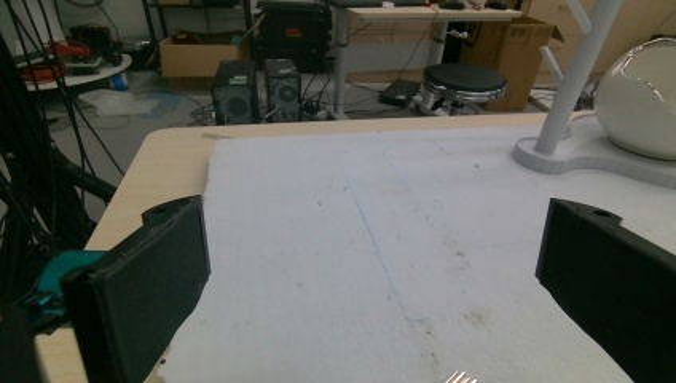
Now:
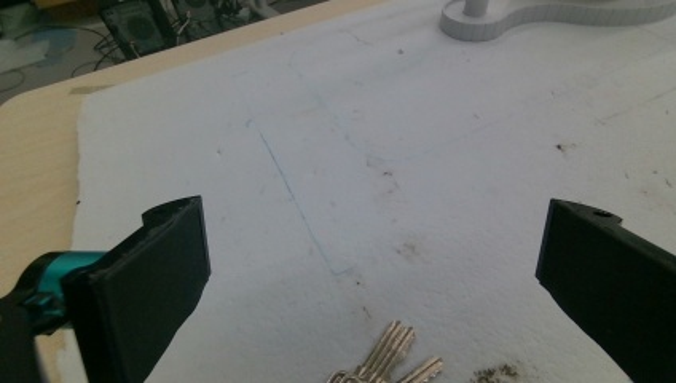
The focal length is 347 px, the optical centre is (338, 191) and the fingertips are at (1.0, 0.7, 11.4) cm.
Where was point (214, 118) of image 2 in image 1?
[318, 179]
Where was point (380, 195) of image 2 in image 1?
[453, 269]
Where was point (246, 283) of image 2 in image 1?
[331, 307]
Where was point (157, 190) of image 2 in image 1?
[265, 221]
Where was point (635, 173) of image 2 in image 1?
out of view
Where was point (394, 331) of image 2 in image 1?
[458, 379]
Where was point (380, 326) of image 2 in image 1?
[445, 372]
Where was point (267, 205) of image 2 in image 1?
[355, 252]
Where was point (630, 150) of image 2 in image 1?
out of view
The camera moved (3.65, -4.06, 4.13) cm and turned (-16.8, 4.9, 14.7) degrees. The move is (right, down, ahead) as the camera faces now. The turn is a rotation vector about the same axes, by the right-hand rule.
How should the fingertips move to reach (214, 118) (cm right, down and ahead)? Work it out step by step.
Same point in image 1: (318, 179)
Lens distortion: small
Without the rotation = (318, 179) rotated by (16.8, -4.9, -14.7) degrees = (270, 83)
Shift in x = 270 - 214 = 56 px
Pixels from centre = 270 - 338 = -68 px
Depth = (focal length * move right - pixels from centre * move ahead) / shift = (347 * 3.65 - (-68) * 4.13) / 56 = (1266.55 - (-280.84)) / 56 = 1547.39 / 56 = 27.6 cm
Right of the camera = (x - centre x) * depth / focal length = (214 - 338) * 27.6 / 347 = -9.9 cm
Down from the camera = (y - centre y) * depth / focal length = (118 - 191) * 27.6 / 347 = -5.8 cm
Offset = (right, down, depth) - fingertips = (-9.9, -5.8, 27.6) - (1.0, 0.7, 11.4) = (-10.9, -6.5, 16.2) cm
Between the fingers? no
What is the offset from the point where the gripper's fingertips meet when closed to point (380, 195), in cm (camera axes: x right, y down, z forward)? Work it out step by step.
Same point in image 1: (453, 269)
Lens distortion: small
Without the rotation = (453, 269) rotated by (16.8, -4.9, -14.7) degrees = (423, 140)
Shift in y = 140 - 195 = -55 px
Pixels from centre = 140 - 191 = -51 px
Depth = (focal length * move down - pixels from centre * move ahead) / shift = (347 * (-4.06) - (-51) * 4.13) / (-55) = (-1408.82 - (-210.63)) / (-55) = -1198.19 / (-55) = 21.8 cm
Right of the camera = (x - centre x) * depth / focal length = (380 - 338) * 21.8 / 347 = 2.6 cm
Down from the camera = (y - centre y) * depth / focal length = (195 - 191) * 21.8 / 347 = 0.3 cm
Offset = (right, down, depth) - fingertips = (2.6, 0.3, 21.8) - (1.0, 0.7, 11.4) = (1.6, -0.4, 10.4) cm
Between the fingers? no
